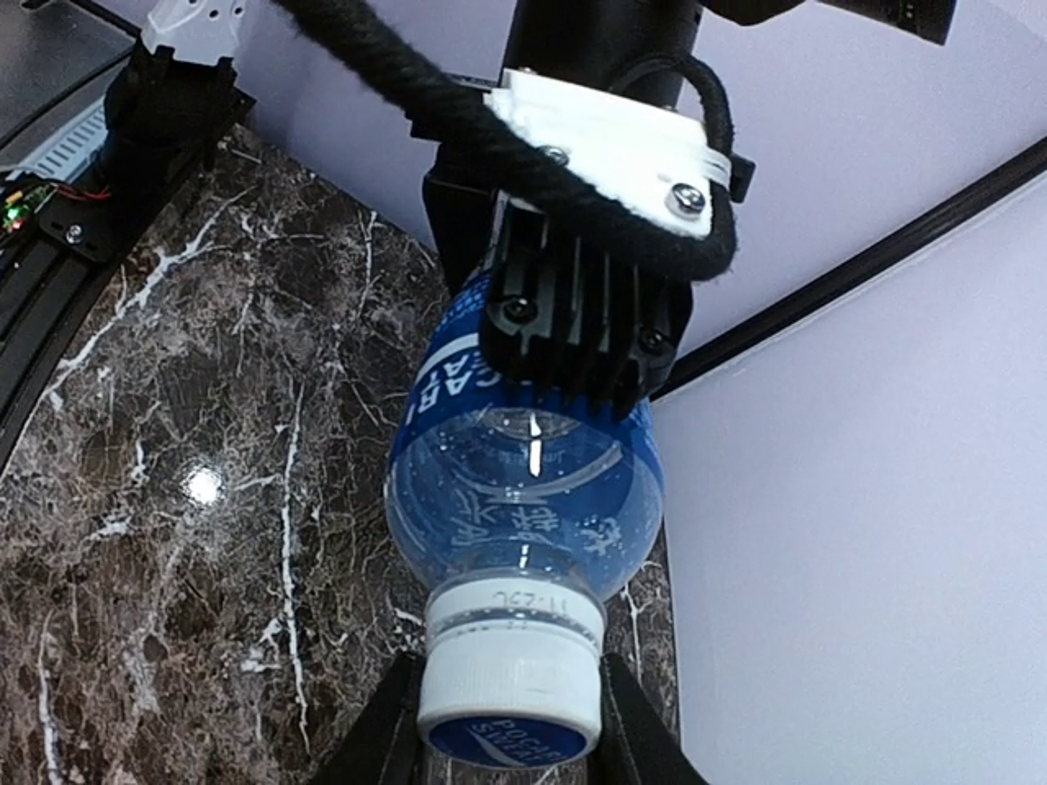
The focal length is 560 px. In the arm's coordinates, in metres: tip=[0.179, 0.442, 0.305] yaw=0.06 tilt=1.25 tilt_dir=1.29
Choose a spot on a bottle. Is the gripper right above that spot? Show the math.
Bottle: pixel (525, 497)
Going straight down, the gripper lands at: (170, 696)
Gap right in the picture ≈ -0.012 m, ignoring height (the point only appears right of the landing spot because of the viewpoint)
Gap up in the picture ≈ 0.027 m
Picture right, in the arm's axes = (cos(yaw), sin(yaw)) = (cos(0.06), sin(0.06)) = (0.998, 0.060)
Picture up, in the arm's axes = (-sin(yaw), cos(yaw)) = (-0.060, 0.998)
Move = gap right × picture right + gap up × picture up = -0.012 × (0.998, 0.060) + 0.027 × (-0.060, 0.998) = (-0.014, 0.026) m
New position = tip + move = (0.179, 0.442) + (-0.014, 0.026) = (0.165, 0.468) m
Distance to move = √((-0.014)² + 0.026²) = 0.030 m
Lined up (within 0.02 m)? 0.030 ≥ 0.02, so no
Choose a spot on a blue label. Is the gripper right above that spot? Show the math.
Blue label: pixel (488, 743)
Going straight down, the gripper lands at: (170, 696)
Gap right in the picture ≈ -0.013 m, ignoring height (the point only appears right of the landing spot because of the viewpoint)
Gap up in the picture ≈ -0.013 m
Picture right, in the arm's axes = (cos(yaw), sin(yaw)) = (cos(0.06), sin(0.06)) = (0.998, 0.060)
Picture up, in the arm's axes = (-sin(yaw), cos(yaw)) = (-0.060, 0.998)
Move = gap right × picture right + gap up × picture up = -0.013 × (0.998, 0.060) + (-0.013) × (-0.060, 0.998) = (-0.012, -0.014) m
New position = tip + move = (0.179, 0.442) + (-0.012, -0.014) = (0.167, 0.428) m
Distance to move = √((-0.012)² + (-0.014)²) = 0.018 m
Lined up (within 0.02 m)? 0.018 < 0.02, so yes
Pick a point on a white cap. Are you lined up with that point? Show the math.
White cap: pixel (511, 682)
Going straight down, the gripper lands at: (170, 696)
Gap right in the picture ≈ -0.017 m, ignoring height (the point only appears right of the landing spot because of the viewpoint)
Gap up in the picture ≈ -0.004 m
Picture right, in the arm's axes = (cos(yaw), sin(yaw)) = (cos(0.06), sin(0.06)) = (0.998, 0.060)
Picture up, in the arm's axes = (-sin(yaw), cos(yaw)) = (-0.060, 0.998)
Move = gap right × picture right + gap up × picture up = -0.017 × (0.998, 0.060) + (-0.004) × (-0.060, 0.998) = (-0.017, -0.005) m
New position = tip + move = (0.179, 0.442) + (-0.017, -0.005) = (0.162, 0.437) m
Distance to move = √((-0.017)² + (-0.005)²) = 0.018 m
Lined up (within 0.02 m)? 0.018 < 0.02, so yes
